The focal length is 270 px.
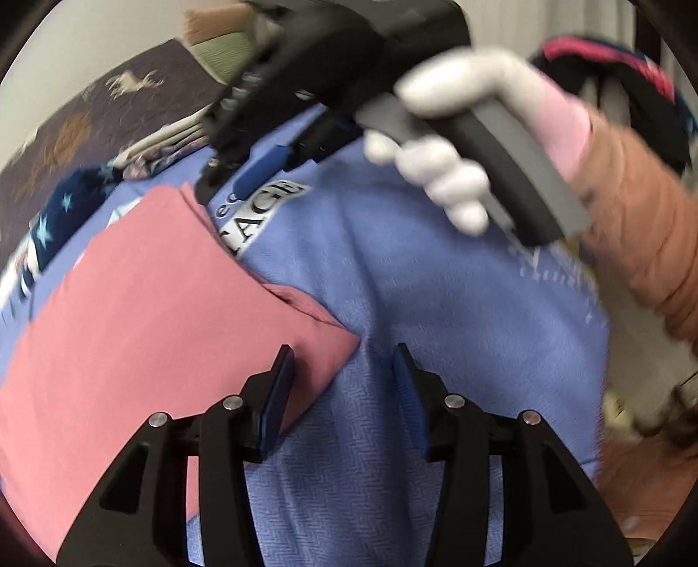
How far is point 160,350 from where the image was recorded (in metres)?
0.12

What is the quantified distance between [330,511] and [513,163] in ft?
0.54

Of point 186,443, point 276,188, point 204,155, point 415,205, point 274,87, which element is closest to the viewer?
point 186,443

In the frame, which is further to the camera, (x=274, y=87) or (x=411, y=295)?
(x=411, y=295)

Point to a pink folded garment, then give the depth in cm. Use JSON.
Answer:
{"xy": [144, 305], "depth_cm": 14.5}

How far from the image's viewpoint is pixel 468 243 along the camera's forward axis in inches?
6.39

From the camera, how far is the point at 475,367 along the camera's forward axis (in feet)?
0.39

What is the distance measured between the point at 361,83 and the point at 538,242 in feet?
0.36

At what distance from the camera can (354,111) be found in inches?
4.30

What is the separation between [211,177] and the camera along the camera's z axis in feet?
0.46

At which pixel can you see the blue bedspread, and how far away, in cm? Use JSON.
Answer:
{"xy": [458, 349], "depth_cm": 12.4}

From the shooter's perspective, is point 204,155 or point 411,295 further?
point 204,155

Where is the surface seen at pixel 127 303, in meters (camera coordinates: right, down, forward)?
(-0.158, 0.014, 0.146)

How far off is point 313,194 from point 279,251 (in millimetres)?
61

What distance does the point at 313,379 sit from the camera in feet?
0.37

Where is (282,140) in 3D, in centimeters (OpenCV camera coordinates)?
(-7.9, -17.7, 29.3)

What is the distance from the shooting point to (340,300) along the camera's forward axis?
0.466 ft

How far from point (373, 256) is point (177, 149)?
34.6 cm

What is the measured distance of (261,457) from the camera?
0.209 ft
